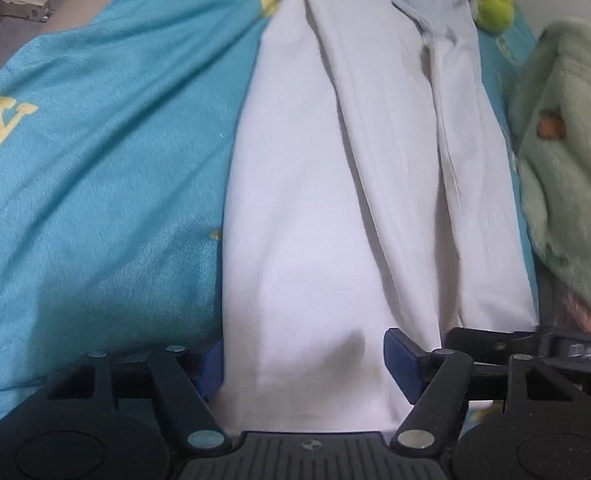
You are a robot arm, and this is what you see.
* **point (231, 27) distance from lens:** 21.0 cm
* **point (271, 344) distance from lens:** 16.6 cm
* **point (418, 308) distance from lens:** 19.2 cm
